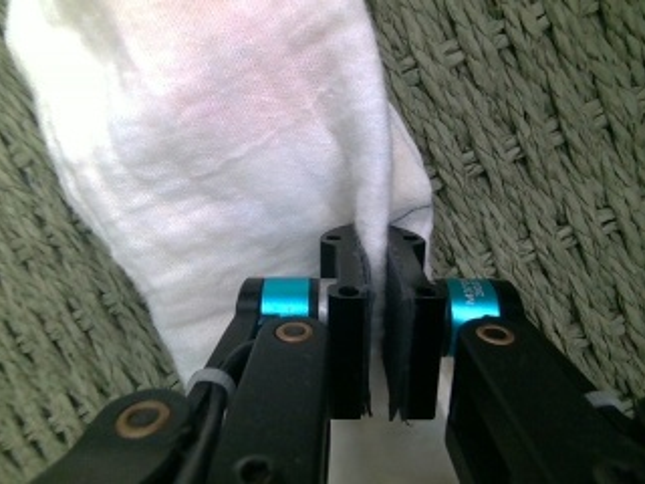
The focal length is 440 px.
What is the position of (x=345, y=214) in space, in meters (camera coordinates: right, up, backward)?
(0.005, 0.006, -0.092)

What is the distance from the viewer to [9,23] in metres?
0.10

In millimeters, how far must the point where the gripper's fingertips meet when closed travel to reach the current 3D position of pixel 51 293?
88

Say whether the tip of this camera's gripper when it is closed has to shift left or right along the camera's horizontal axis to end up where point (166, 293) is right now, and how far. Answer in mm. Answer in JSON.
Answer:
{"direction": "left", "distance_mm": 46}

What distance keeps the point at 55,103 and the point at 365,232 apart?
81 mm

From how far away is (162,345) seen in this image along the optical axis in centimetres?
12.0

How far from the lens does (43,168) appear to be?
0.11 m

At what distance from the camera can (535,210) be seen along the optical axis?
0.10 metres

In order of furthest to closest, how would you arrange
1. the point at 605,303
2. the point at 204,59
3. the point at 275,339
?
1. the point at 605,303
2. the point at 204,59
3. the point at 275,339

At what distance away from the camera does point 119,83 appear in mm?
89

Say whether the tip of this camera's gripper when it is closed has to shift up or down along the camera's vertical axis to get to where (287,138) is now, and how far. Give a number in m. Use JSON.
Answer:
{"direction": "up", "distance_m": 0.029}

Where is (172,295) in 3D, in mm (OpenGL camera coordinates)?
(-34, -12, -99)

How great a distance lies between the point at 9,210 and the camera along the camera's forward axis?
0.12 metres

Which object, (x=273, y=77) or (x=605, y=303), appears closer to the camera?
(x=273, y=77)

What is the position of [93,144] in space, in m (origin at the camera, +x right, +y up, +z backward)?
(-0.052, 0.022, -0.099)

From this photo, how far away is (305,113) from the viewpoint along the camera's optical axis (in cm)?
8.8

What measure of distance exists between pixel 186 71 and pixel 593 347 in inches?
4.64

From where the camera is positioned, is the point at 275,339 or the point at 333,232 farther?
the point at 333,232

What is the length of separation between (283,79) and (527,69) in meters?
0.06

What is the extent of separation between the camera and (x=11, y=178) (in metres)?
0.11

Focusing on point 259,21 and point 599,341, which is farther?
point 599,341

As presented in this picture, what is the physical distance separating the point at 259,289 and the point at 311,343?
1.9 centimetres

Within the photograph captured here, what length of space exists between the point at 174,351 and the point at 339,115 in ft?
0.22

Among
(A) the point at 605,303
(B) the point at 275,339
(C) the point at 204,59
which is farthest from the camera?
(A) the point at 605,303

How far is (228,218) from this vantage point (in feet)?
0.31

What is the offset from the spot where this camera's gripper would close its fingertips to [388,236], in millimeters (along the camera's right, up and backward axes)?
(3, 9, 24)

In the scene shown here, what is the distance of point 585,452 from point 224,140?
7.9cm
